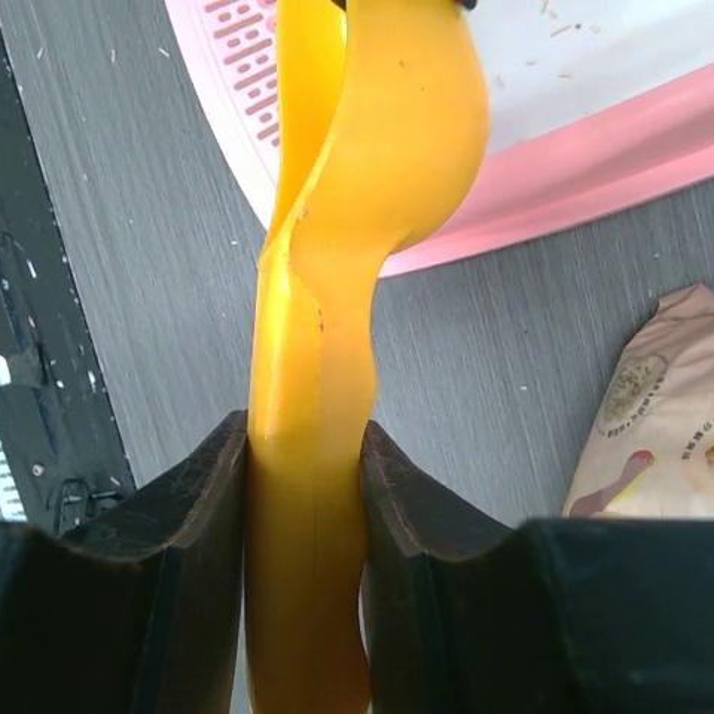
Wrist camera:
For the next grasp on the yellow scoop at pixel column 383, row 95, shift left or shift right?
Right.
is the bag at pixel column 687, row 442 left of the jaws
No
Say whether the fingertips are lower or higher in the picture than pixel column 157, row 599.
In the picture, the fingertips appear higher than pixel column 157, row 599.
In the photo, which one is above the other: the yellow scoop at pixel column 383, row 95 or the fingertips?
The yellow scoop at pixel column 383, row 95 appears above the fingertips in the photo.
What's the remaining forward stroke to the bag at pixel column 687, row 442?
1.9 inches more.
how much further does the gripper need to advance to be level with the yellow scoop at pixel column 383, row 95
0.8 inches or so.
